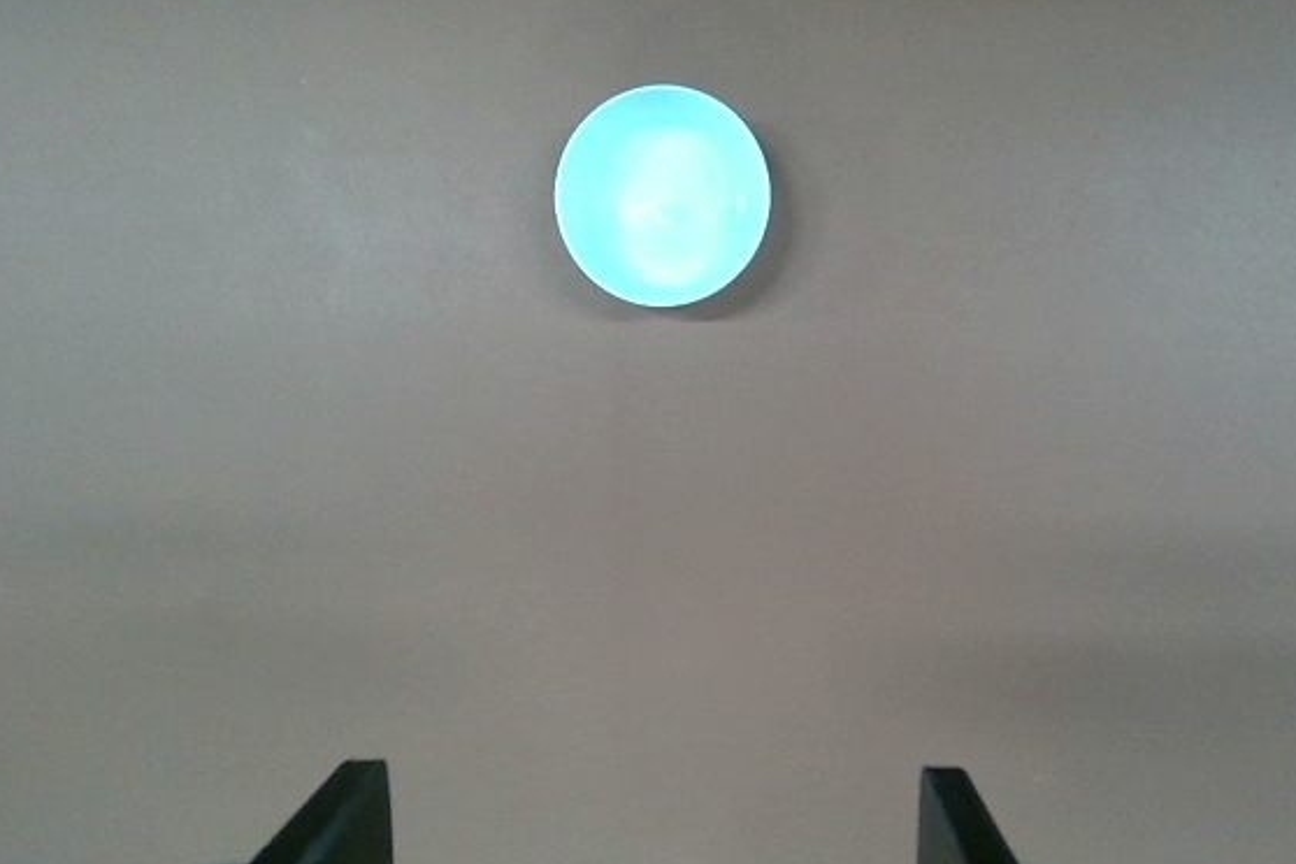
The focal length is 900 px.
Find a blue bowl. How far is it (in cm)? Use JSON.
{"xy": [660, 203], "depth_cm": 52.8}
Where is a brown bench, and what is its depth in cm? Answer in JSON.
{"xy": [1136, 433], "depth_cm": 52.9}
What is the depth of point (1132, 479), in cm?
53.3
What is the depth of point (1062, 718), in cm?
55.2
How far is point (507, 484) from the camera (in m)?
0.56
